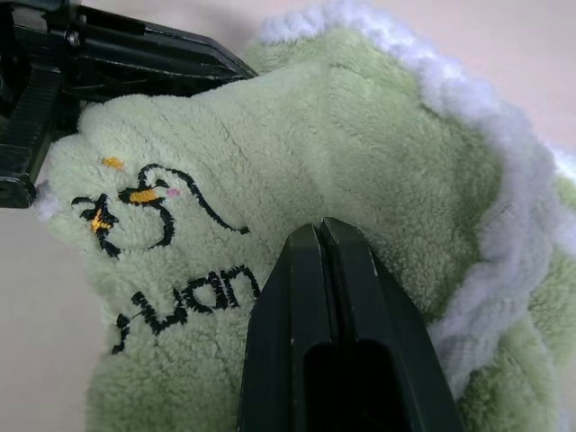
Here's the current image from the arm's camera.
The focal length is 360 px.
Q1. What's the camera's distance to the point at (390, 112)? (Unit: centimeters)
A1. 9.5 centimeters

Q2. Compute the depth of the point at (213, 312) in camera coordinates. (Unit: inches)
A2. 3.1 inches

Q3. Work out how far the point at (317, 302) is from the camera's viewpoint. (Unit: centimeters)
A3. 6.3 centimeters

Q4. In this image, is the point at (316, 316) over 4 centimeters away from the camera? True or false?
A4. true

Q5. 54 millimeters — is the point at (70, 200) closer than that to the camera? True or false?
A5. false

